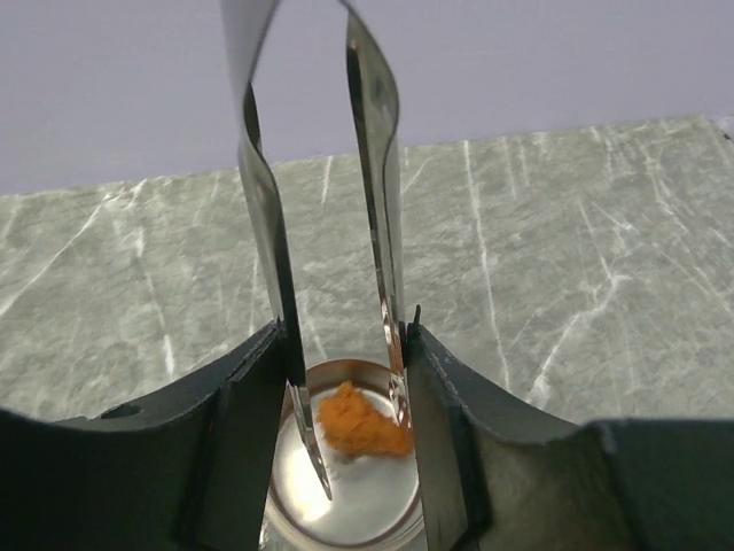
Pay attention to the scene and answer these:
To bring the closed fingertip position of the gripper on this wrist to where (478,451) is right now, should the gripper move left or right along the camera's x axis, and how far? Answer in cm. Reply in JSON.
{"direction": "right", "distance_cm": 2.0}

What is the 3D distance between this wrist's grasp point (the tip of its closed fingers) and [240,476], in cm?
6.4

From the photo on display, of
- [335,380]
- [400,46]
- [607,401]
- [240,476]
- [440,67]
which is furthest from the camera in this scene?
[440,67]

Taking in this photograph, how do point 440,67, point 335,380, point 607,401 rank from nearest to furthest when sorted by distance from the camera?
point 335,380 < point 607,401 < point 440,67

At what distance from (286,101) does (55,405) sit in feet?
0.977

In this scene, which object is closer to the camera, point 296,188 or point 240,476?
point 240,476

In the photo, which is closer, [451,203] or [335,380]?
[335,380]

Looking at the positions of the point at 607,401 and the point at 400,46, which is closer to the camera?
the point at 607,401

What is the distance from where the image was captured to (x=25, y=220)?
15.03 inches

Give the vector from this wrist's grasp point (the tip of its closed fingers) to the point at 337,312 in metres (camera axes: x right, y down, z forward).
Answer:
(-0.016, 0.010, 0.215)

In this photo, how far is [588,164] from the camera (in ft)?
1.594

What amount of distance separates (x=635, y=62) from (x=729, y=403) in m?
0.340

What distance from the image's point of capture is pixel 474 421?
69 mm

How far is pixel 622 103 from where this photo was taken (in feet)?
1.662

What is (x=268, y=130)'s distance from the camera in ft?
1.369

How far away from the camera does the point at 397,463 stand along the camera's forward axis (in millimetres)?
289

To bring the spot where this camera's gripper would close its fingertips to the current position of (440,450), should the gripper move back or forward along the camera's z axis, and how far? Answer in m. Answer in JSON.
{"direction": "back", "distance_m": 0.066}

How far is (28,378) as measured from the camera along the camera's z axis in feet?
1.032

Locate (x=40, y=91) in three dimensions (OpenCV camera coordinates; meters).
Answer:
(-0.246, -0.142, 0.336)

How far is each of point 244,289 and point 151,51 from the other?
7.59 inches

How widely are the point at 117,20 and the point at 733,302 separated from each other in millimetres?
557

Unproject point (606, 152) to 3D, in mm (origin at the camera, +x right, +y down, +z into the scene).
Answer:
(270, -142, 499)

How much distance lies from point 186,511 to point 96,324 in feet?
1.068

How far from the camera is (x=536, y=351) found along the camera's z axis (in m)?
0.362

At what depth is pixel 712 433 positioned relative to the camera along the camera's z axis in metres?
0.034

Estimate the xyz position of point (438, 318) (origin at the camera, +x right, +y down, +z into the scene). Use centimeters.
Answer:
(6.0, 3.3, 37.0)
